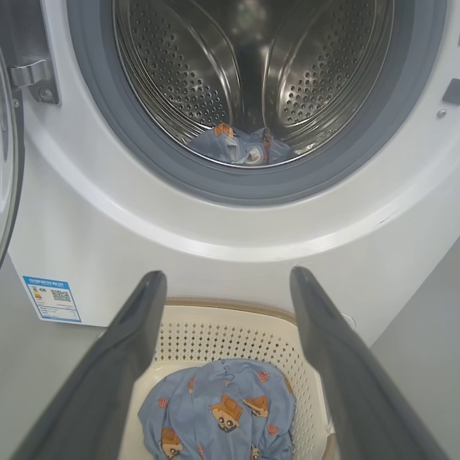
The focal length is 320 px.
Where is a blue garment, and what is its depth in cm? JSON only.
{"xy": [214, 414], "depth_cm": 40.8}
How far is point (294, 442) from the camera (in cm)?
41.5
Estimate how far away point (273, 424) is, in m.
0.423
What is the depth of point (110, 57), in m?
0.285
